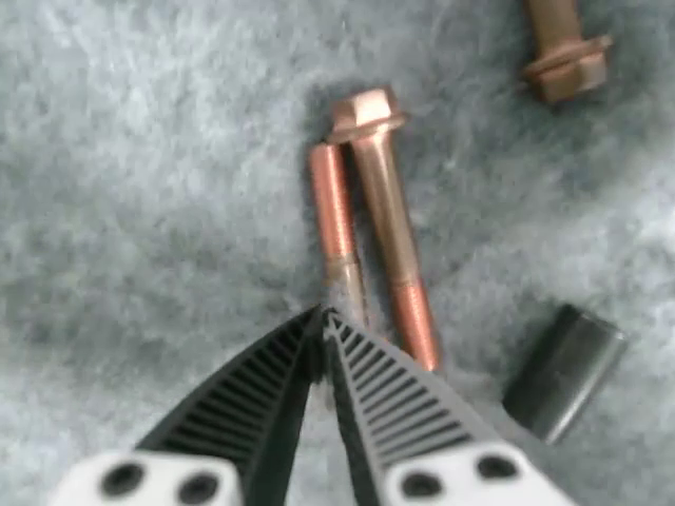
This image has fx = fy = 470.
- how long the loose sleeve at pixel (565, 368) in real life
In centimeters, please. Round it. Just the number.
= 3
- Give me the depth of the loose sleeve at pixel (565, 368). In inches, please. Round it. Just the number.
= 5
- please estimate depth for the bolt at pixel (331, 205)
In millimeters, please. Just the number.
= 119
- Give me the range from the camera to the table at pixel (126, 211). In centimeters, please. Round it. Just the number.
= 12
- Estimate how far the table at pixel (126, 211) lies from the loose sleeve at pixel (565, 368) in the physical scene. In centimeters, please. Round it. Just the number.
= 12
